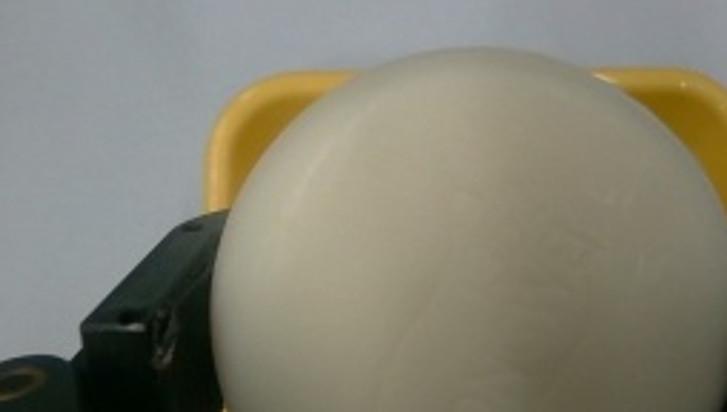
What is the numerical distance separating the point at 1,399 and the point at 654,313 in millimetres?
67

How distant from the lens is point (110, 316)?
0.07 metres

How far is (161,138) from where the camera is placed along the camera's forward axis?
18.0 centimetres

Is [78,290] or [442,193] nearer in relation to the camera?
[442,193]

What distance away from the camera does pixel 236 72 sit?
18.4 cm

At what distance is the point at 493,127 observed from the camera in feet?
0.20

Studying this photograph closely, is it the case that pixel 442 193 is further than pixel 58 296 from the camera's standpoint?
No

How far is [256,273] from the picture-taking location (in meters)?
0.06

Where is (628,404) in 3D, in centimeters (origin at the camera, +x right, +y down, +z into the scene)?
(2.7, 2.0, 6.1)

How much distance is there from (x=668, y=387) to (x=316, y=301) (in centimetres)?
3.7

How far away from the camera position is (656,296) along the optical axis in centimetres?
6.1

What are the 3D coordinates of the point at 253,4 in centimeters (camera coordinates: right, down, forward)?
(-3.3, -6.0, 18.9)

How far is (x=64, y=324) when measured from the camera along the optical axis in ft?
0.55

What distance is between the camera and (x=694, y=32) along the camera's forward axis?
18.7cm

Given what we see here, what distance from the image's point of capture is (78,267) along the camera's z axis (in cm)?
17.2

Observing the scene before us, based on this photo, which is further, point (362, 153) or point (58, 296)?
point (58, 296)

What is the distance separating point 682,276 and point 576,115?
0.065ft

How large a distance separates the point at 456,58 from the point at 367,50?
0.12 meters

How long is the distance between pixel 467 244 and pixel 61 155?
0.15 m

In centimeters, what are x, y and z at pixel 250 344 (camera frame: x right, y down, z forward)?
(-1.1, 1.4, 6.3)
